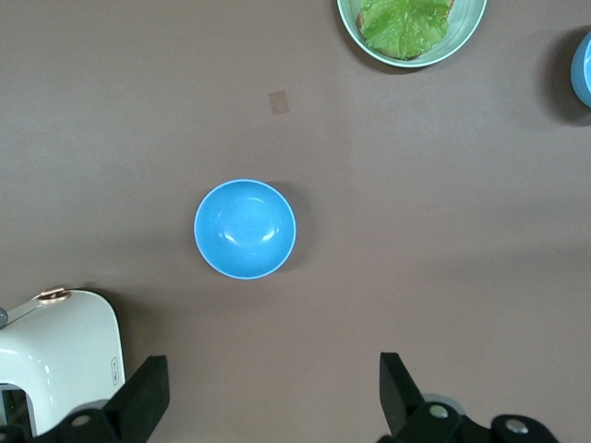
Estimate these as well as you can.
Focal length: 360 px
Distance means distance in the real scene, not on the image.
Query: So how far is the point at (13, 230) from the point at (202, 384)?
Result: 0.368 m.
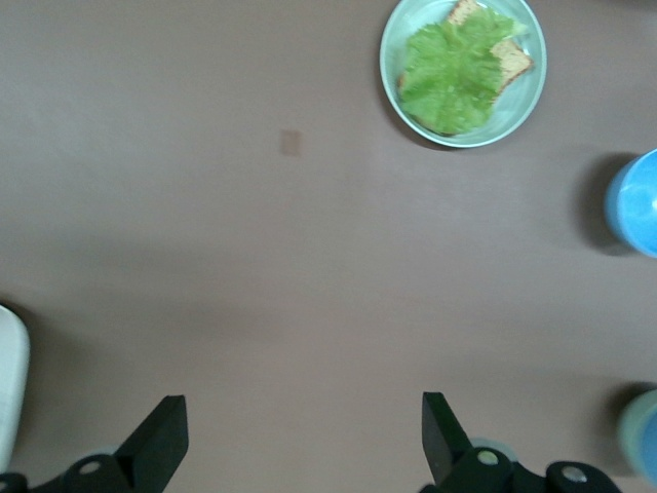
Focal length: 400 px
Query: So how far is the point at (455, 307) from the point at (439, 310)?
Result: 0.021 m.
